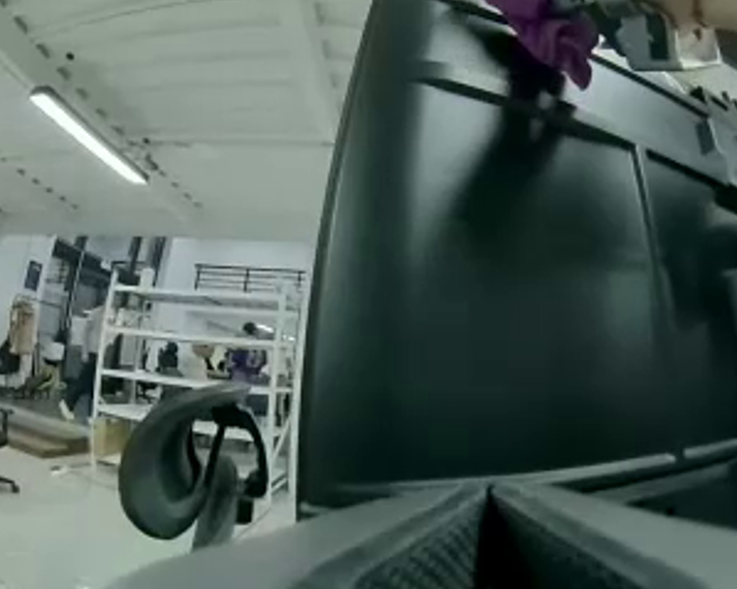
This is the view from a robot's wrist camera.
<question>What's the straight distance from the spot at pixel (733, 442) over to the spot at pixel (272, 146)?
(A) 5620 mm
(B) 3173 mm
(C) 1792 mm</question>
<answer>(B) 3173 mm</answer>
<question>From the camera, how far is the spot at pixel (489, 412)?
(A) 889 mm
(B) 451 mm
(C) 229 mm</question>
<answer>(C) 229 mm</answer>
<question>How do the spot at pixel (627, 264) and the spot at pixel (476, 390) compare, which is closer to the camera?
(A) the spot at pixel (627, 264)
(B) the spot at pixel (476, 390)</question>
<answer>(B) the spot at pixel (476, 390)</answer>
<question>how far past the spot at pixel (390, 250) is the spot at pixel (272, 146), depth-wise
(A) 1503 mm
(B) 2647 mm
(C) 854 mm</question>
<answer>(B) 2647 mm</answer>
